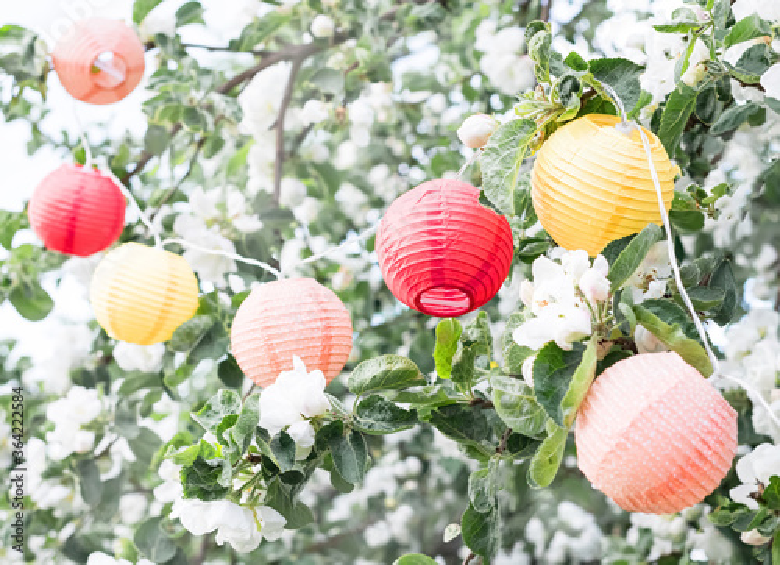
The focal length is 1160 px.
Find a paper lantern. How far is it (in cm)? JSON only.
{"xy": [655, 434], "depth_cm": 52.5}
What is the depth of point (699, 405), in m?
0.532
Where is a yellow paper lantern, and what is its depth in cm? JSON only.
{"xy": [598, 183], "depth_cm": 59.1}
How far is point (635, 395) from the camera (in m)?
0.530
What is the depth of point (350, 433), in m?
0.627
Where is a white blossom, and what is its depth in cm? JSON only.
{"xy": [230, 522], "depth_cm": 60.2}
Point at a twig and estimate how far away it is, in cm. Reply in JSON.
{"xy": [281, 130], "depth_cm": 104.1}
